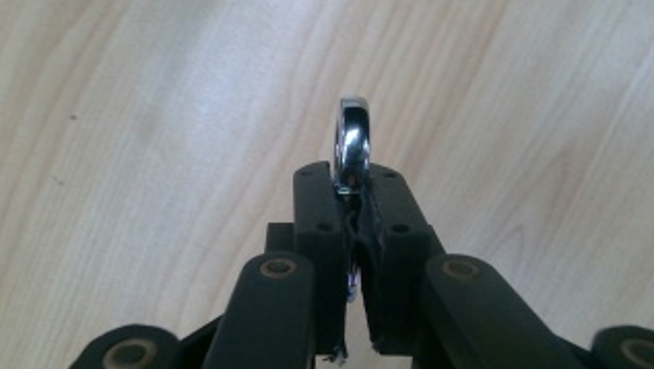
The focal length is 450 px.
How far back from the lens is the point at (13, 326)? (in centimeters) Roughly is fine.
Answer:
about 22 centimeters
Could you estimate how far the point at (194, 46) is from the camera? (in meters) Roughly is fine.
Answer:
about 0.21 meters
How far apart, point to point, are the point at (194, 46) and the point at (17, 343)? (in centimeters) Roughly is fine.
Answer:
about 18 centimeters
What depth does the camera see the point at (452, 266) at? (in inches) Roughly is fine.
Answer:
about 3 inches
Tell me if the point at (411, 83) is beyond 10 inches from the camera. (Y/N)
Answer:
N
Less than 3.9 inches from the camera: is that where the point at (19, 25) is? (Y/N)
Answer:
N
